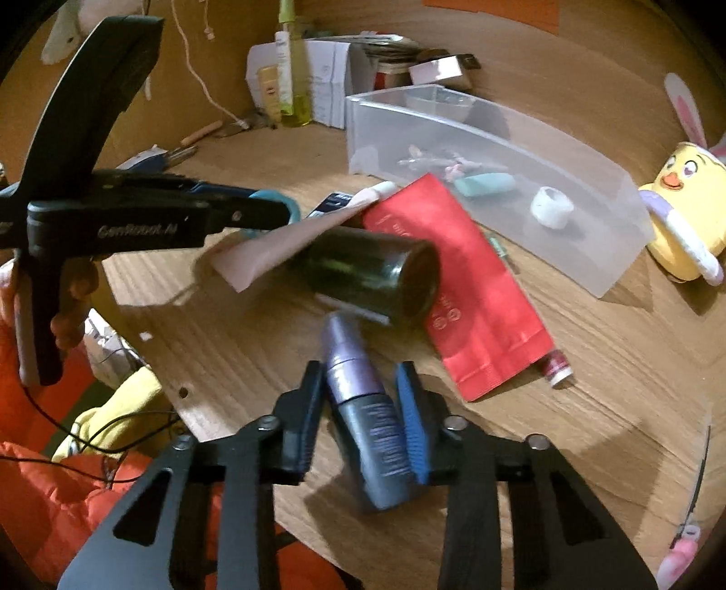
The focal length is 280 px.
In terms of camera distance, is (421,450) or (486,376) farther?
(486,376)

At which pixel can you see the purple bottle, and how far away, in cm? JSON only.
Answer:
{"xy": [368, 409], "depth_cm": 9.4}

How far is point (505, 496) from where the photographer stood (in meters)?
0.091

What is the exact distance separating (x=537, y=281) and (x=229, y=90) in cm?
52.8

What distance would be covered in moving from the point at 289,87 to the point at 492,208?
0.326 m

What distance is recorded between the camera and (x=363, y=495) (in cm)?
7.9

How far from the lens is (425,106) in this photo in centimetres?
26.8

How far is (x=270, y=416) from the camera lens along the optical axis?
0.256ft

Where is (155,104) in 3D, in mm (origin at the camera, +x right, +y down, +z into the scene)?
(-308, -300, 260)

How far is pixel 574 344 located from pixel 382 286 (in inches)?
5.32

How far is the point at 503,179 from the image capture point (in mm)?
162

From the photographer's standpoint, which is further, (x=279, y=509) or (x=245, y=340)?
(x=245, y=340)

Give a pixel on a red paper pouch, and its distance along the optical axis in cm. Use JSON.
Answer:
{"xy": [477, 291], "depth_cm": 12.9}

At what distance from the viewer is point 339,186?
23.6 centimetres

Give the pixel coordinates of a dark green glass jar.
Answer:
(372, 275)

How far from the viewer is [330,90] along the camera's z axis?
0.973 feet

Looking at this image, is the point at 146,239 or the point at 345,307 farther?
the point at 345,307

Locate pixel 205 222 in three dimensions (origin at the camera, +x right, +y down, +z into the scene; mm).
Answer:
(-62, -32, 99)

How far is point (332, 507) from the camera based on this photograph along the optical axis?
9.3cm

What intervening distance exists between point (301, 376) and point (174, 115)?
1.501 feet
